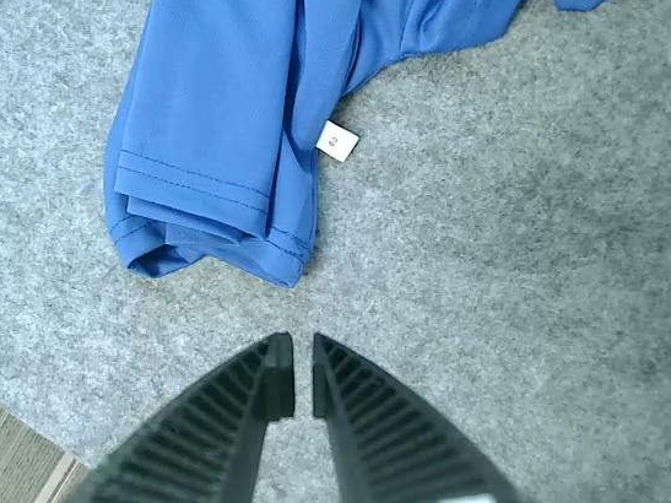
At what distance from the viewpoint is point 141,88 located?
189 millimetres

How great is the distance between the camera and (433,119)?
21.1cm

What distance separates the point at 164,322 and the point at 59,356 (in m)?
0.046

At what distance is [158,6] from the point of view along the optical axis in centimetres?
18.8

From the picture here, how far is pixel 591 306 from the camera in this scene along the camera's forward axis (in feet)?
0.750

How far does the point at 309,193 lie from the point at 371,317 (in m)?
0.057

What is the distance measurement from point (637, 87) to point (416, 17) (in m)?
0.092

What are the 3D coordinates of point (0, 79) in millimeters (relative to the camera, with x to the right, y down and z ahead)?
(-125, -64, 206)

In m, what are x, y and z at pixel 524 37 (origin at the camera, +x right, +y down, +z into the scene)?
(0.069, -0.078, 0.206)

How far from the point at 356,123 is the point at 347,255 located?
0.165ft

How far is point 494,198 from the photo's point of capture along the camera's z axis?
8.69 inches

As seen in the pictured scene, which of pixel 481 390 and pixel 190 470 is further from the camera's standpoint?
pixel 481 390

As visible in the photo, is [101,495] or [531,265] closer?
[101,495]

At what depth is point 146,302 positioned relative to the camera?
0.719ft

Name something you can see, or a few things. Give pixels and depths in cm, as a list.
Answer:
- blue shirt [243,99]: 19.1 cm

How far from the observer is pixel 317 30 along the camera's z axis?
18.8 cm

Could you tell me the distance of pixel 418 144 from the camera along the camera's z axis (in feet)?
0.695
